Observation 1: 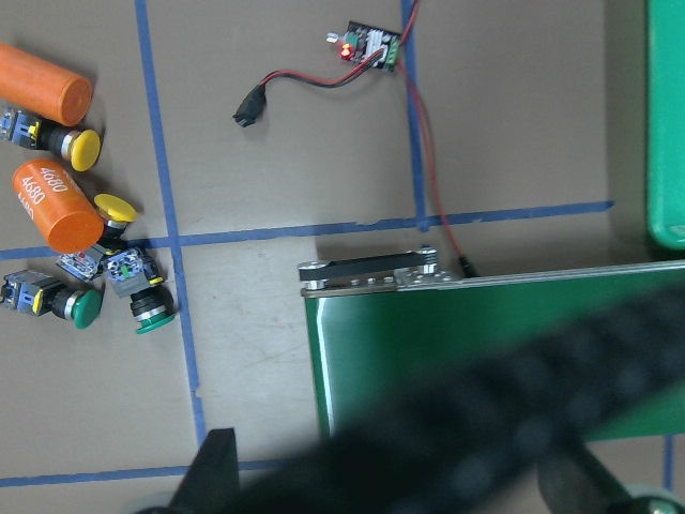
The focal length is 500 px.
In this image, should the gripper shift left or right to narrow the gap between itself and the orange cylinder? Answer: left
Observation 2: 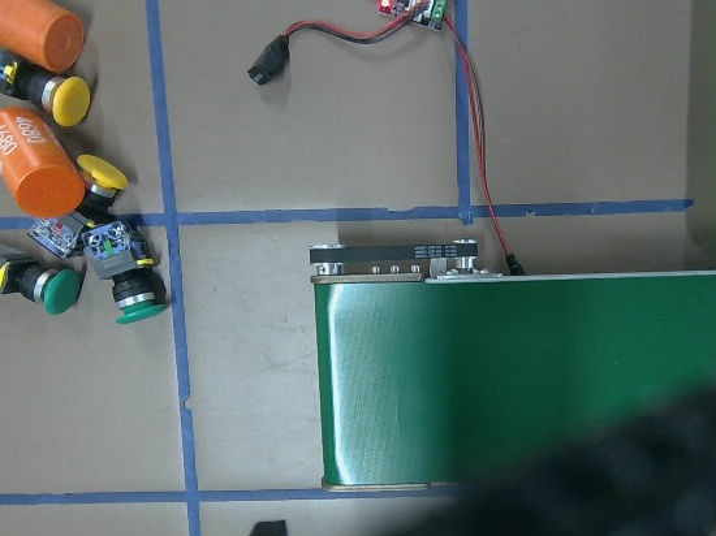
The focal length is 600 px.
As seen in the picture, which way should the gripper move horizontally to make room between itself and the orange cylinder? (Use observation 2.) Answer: right
